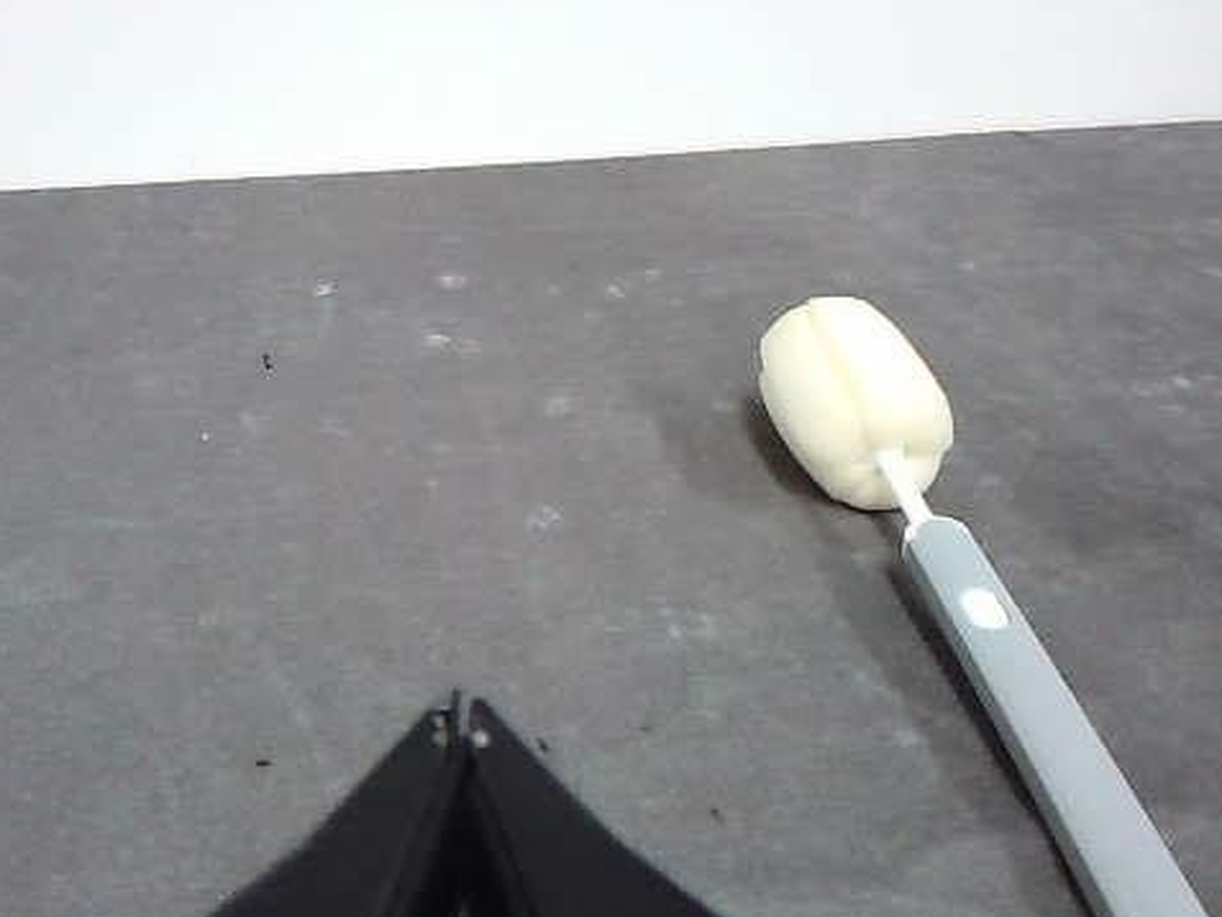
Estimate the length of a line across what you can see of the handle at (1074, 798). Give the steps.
Physical size ≈ 2.0 cm
Edges: (1045, 816), (1119, 771)
Apparent size = √((1119 − 1045)² + (816 − 771)²) = 87 px
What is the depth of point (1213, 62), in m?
0.741
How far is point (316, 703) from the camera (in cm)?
31.6
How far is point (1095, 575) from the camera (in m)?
0.361
